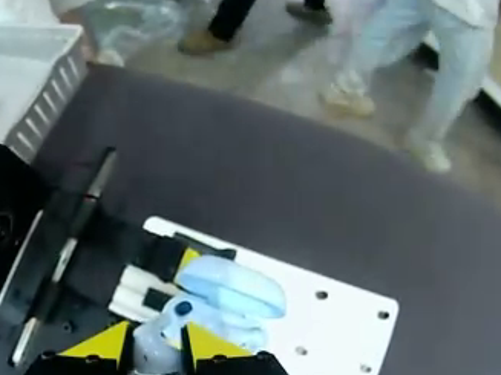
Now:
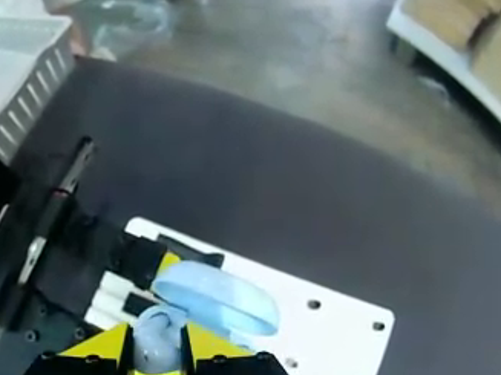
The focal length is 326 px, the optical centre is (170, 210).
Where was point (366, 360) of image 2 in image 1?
[372, 347]
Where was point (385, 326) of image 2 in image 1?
[389, 315]
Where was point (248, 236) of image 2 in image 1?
[259, 231]
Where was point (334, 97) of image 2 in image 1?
[339, 91]
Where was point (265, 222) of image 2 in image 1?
[274, 219]
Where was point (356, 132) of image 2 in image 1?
[361, 126]
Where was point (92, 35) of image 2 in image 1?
[98, 37]
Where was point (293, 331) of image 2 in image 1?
[302, 319]
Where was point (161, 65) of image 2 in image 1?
[168, 64]
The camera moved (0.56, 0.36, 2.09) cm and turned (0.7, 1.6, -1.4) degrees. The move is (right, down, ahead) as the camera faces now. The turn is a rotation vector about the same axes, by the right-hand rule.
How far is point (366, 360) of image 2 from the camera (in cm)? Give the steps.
Match in image 1: (372, 347)
Lens distortion: too large to triangulate
Depth by eye ≈ 25.5 cm
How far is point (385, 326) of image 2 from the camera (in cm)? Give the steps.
Match in image 1: (389, 315)
Lens distortion: too large to triangulate
Depth by eye ≈ 26.4 cm
